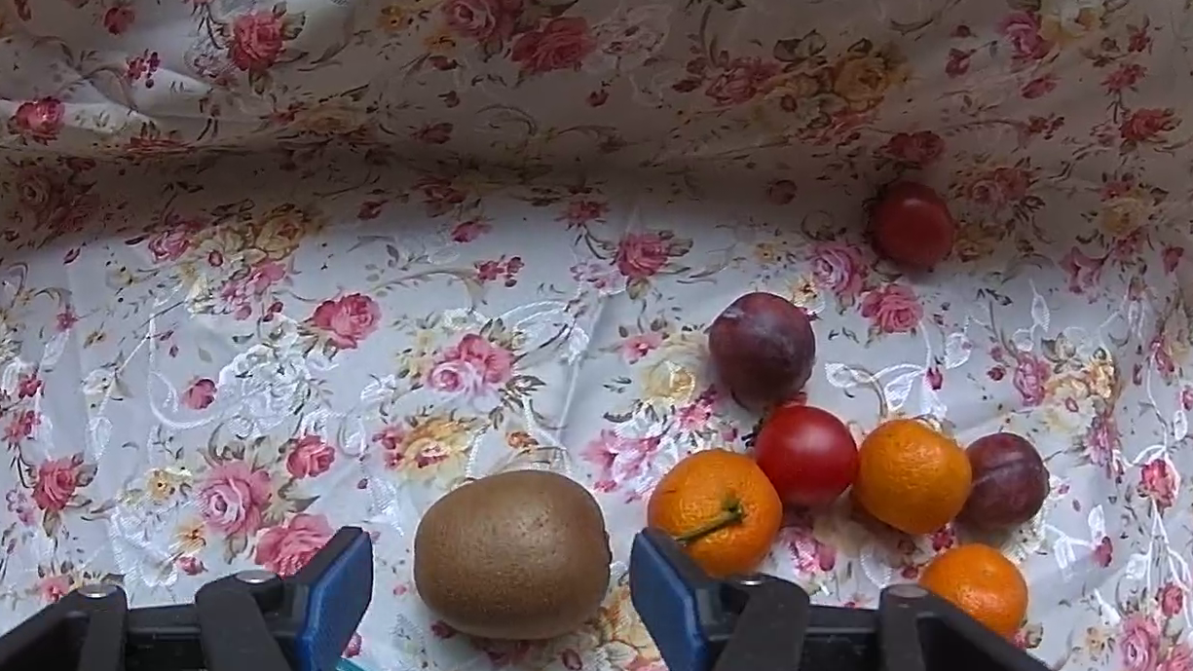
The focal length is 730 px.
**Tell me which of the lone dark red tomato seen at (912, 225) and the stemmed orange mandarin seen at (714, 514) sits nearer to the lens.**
Looks like the stemmed orange mandarin.

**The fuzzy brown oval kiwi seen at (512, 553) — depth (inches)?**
Roughly 7.8 inches from the viewpoint.

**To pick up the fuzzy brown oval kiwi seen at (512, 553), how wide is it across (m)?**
It measures about 0.058 meters.

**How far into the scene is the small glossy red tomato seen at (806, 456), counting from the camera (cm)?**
It's roughly 22.3 centimeters from the lens.

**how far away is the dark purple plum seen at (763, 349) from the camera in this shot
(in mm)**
Maybe 237 millimeters.

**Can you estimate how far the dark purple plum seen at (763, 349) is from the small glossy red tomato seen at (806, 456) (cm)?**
Around 4.0 centimeters.

